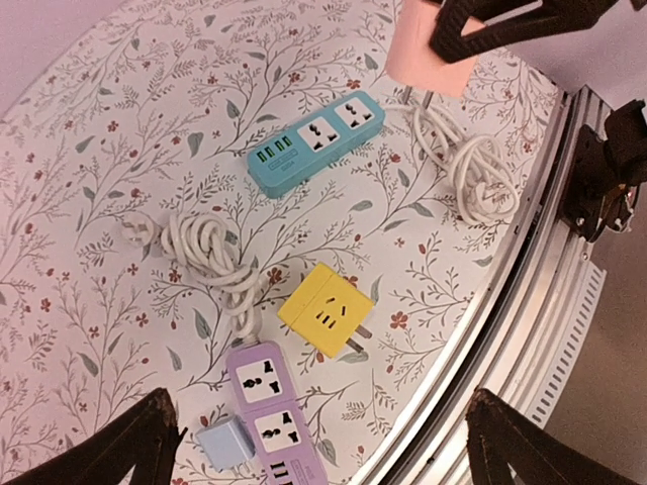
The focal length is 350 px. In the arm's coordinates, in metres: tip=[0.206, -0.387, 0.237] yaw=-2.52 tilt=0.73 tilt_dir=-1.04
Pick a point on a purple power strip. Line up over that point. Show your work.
Purple power strip: at (264, 389)
Going straight down, the gripper lands at: (302, 361)
Error right in the picture ≈ -0.034 m
Error up in the picture ≈ -0.024 m
Picture right, in the arm's axes = (cos(yaw), sin(yaw)) = (cos(-2.52), sin(-2.52)) = (-0.813, -0.582)
Picture up, in the arm's axes = (-sin(yaw), cos(yaw)) = (0.582, -0.813)
Move = error right × picture right + error up × picture up = -0.034 × (-0.813, -0.582) + (-0.024) × (0.582, -0.813) = (0.014, 0.039) m
Goal = tip + move = (0.206, -0.387) + (0.014, 0.039) = (0.220, -0.348) m
Distance to move = √(0.014² + 0.039²) = 0.041 m
Already lined up (within 0.02 m)? 0.041 ≥ 0.02, so no
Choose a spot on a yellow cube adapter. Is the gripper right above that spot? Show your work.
Yellow cube adapter: at (327, 308)
Going straight down, the gripper lands at: (302, 361)
Error right in the picture ≈ 0.018 m
Error up in the picture ≈ 0.047 m
Picture right, in the arm's axes = (cos(yaw), sin(yaw)) = (cos(-2.52), sin(-2.52)) = (-0.813, -0.582)
Picture up, in the arm's axes = (-sin(yaw), cos(yaw)) = (0.582, -0.813)
Move = error right × picture right + error up × picture up = 0.018 × (-0.813, -0.582) + 0.047 × (0.582, -0.813) = (0.013, -0.049) m
Goal = tip + move = (0.206, -0.387) + (0.013, -0.049) = (0.219, -0.436) m
Distance to move = √(0.013² + (-0.049)²) = 0.051 m
Lined up (within 0.02 m)? 0.051 ≥ 0.02, so no
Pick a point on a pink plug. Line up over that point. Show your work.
Pink plug: at (414, 65)
Going straight down, the gripper lands at: (302, 361)
Error right in the picture ≈ 0.044 m
Error up in the picture ≈ 0.143 m
Picture right, in the arm's axes = (cos(yaw), sin(yaw)) = (cos(-2.52), sin(-2.52)) = (-0.813, -0.582)
Picture up, in the arm's axes = (-sin(yaw), cos(yaw)) = (0.582, -0.813)
Move = error right × picture right + error up × picture up = 0.044 × (-0.813, -0.582) + 0.143 × (0.582, -0.813) = (0.047, -0.142) m
Goal = tip + move = (0.206, -0.387) + (0.047, -0.142) = (0.253, -0.529) m
Distance to move = √(0.047² + (-0.142)²) = 0.150 m
Already lined up (within 0.02 m)? 0.150 ≥ 0.02, so no
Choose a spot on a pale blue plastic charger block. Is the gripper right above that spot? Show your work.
Pale blue plastic charger block: at (286, 159)
Going straight down, the gripper lands at: (302, 361)
Error right in the picture ≈ -0.020 m
Error up in the picture ≈ 0.197 m
Picture right, in the arm's axes = (cos(yaw), sin(yaw)) = (cos(-2.52), sin(-2.52)) = (-0.813, -0.582)
Picture up, in the arm's axes = (-sin(yaw), cos(yaw)) = (0.582, -0.813)
Move = error right × picture right + error up × picture up = -0.020 × (-0.813, -0.582) + 0.197 × (0.582, -0.813) = (0.131, -0.149) m
Goal = tip + move = (0.206, -0.387) + (0.131, -0.149) = (0.337, -0.536) m
Distance to move = √(0.131² + (-0.149)²) = 0.198 m
Lined up (within 0.02 m)? 0.198 ≥ 0.02, so no
